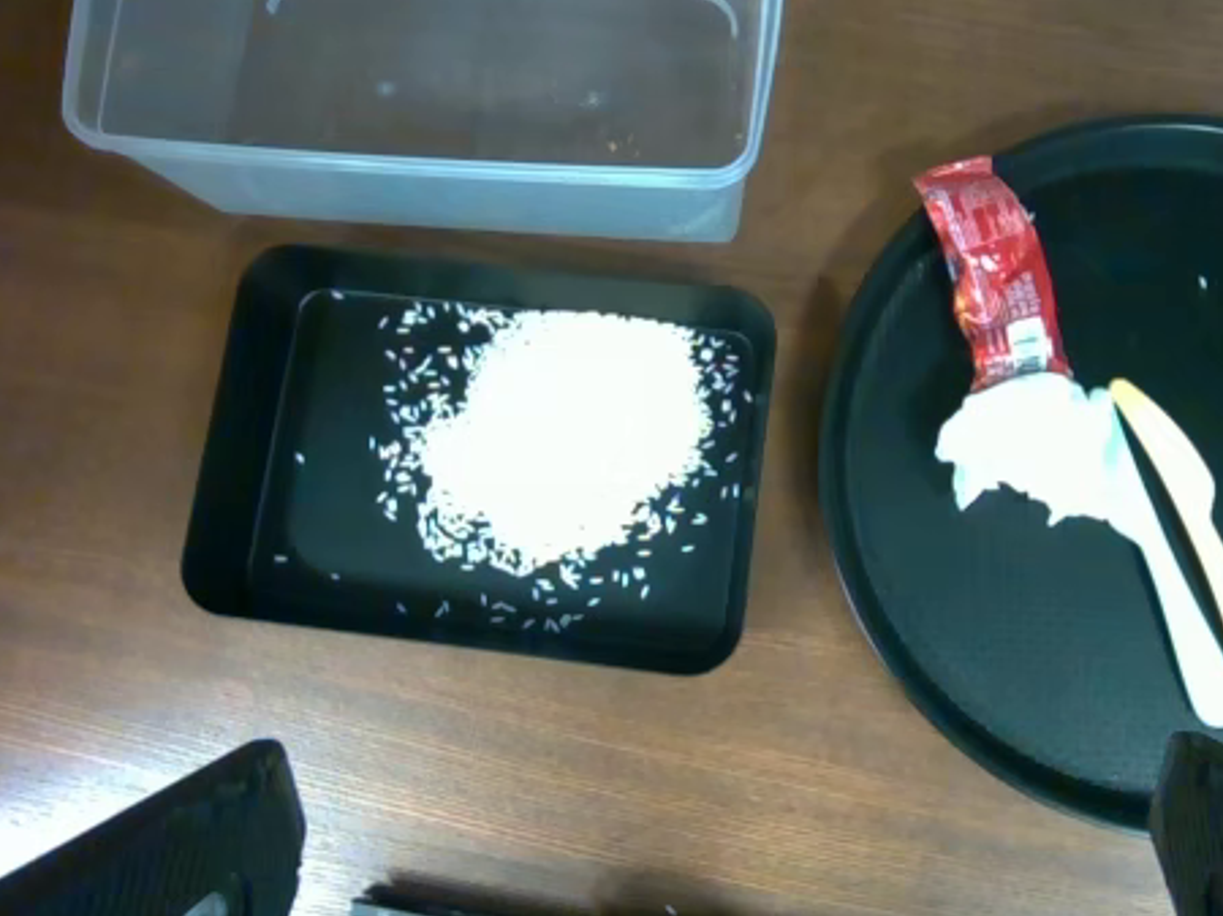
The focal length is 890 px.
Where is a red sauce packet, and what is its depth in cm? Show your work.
Pixel: (1006, 305)
Edge pixels: (962, 160), (1024, 374)
Size in pixels = sqrt((1024 - 962)**2 + (374 - 160)**2) = 223 px
Real size ~ 11.5 cm
Distance = focal length * real size / size in pixels = 890 * 11.5 / 223 = 45.9 cm
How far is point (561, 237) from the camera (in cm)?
47.7
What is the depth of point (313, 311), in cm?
47.2
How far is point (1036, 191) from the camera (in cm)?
47.2
